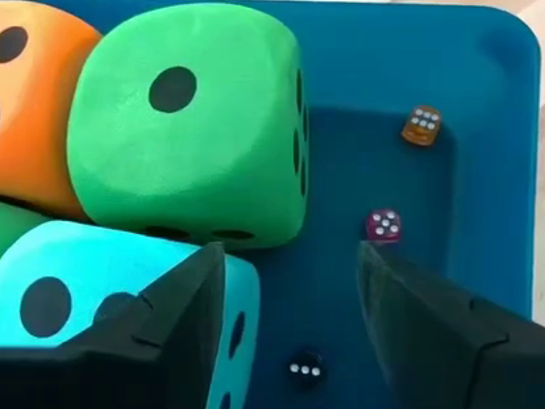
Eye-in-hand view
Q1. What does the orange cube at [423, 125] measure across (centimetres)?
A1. 1.4 centimetres, roughly.

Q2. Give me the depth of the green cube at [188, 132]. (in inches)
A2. It's about 5.4 inches away.

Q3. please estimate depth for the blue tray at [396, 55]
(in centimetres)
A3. I'd estimate 17.4 centimetres.

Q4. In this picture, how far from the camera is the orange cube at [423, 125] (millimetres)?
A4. Maybe 194 millimetres.

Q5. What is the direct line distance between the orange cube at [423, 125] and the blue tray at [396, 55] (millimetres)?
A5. I get 37 millimetres.

